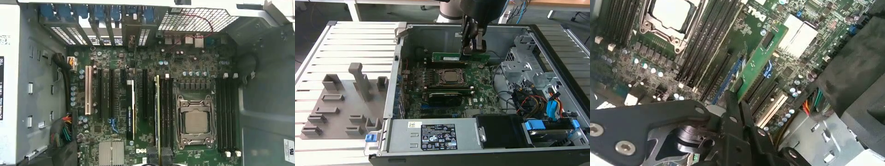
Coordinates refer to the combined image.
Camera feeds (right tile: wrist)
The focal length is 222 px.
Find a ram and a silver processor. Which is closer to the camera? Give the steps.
Ram: at (762, 60), depth ≈ 15.7 cm
Silver processor: at (670, 8), depth ≈ 29.0 cm
Comparison: 15.7 < 29.0
Answer: ram
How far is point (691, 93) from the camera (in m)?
0.358
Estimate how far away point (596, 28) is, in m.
0.323
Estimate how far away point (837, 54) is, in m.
0.275
